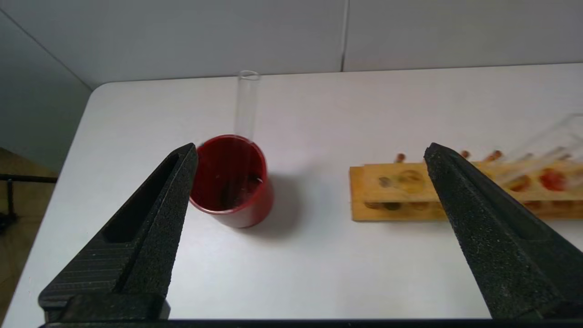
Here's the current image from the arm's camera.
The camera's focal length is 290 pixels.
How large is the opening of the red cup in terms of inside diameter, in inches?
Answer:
Roughly 3.0 inches
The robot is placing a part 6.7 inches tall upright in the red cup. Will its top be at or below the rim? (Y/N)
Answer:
N
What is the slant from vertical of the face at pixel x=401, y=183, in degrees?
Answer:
Roughly 86°
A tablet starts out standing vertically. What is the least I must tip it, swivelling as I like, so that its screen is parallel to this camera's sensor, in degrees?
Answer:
Roughly 65°
